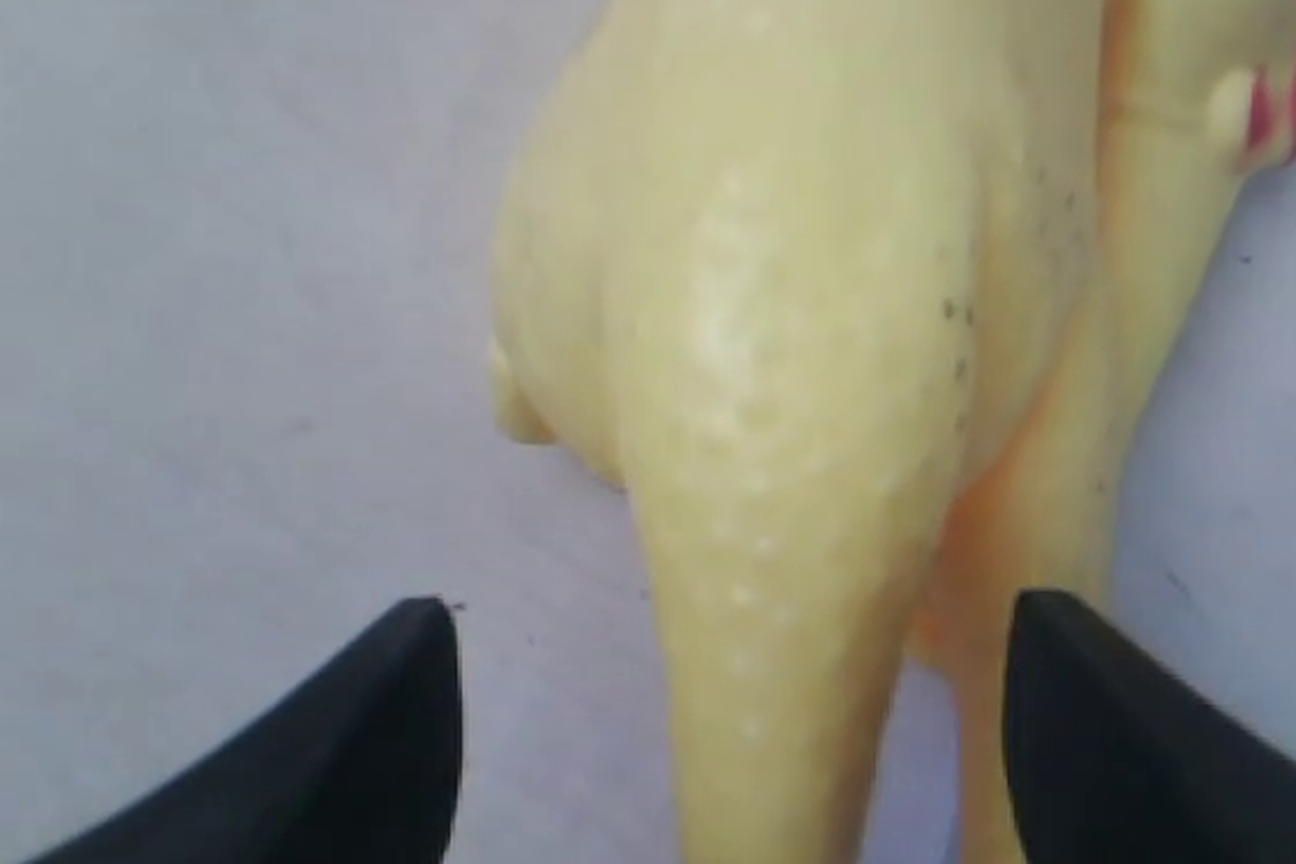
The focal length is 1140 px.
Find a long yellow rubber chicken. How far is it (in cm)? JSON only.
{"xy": [874, 183], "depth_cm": 10.7}
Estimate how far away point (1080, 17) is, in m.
0.138
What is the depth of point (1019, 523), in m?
0.146
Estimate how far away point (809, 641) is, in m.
0.103
